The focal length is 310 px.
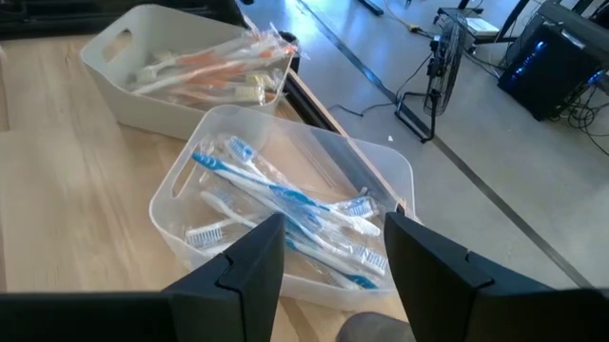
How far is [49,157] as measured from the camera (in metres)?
0.305

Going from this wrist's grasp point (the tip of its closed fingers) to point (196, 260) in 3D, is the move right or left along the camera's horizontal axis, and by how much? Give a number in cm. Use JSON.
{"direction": "left", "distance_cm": 10.2}

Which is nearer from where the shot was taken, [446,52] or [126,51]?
[126,51]

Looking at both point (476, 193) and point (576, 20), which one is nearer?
point (476, 193)

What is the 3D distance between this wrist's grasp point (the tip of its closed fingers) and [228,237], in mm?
192

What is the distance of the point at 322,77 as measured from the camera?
2.022 metres

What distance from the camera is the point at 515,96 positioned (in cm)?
239.7

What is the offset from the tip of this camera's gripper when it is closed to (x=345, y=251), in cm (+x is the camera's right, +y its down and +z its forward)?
(1.9, 4.9, 15.0)

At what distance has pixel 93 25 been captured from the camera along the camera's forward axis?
17.18 inches

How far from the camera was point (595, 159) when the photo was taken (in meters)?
2.098

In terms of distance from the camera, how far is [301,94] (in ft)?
1.400

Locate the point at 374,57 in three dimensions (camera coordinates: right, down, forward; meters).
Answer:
(0.477, -0.856, 2.321)

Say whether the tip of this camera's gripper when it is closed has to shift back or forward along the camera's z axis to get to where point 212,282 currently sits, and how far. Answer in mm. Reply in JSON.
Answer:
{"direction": "back", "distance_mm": 49}

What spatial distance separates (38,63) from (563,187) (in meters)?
2.366

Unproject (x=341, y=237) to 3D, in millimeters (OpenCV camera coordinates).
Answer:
(26, 58, 271)

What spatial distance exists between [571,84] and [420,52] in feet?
3.441

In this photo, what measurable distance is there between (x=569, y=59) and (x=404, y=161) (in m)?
2.510

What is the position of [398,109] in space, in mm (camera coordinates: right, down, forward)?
(543, -383, 1924)

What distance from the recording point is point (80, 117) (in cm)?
34.5

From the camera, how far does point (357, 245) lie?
0.874 ft

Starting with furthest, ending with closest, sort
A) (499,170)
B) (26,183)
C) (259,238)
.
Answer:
1. (499,170)
2. (26,183)
3. (259,238)

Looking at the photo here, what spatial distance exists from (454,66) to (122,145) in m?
1.643

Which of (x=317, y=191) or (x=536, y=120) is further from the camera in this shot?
(x=536, y=120)

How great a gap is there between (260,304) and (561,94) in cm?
275.7

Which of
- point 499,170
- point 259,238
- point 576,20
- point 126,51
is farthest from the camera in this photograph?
point 576,20

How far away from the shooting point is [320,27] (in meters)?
2.472

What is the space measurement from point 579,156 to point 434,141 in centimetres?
111.9
